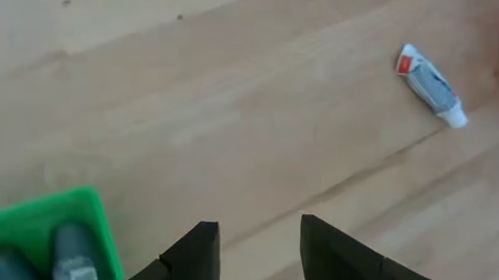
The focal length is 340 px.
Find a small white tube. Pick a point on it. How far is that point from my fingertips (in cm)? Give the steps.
Where the fingertips would meet: at (258, 226), depth: about 11.0 cm
Small white tube: at (415, 67), depth: about 32.9 cm
Forward = object depth - fingertip depth = 32.9 - 11.0 = 21.9 cm
Right of the fingertips: about 17.5 cm
Down from the fingertips: about -11.8 cm
Distance = sqrt(forward^2 + right^2 + down^2) = sqrt(21.9^2 + 17.5^2 + (-11.8)^2) = 30.4 cm
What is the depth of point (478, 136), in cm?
37.3
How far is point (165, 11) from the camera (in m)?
0.272
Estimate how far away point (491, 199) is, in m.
0.381
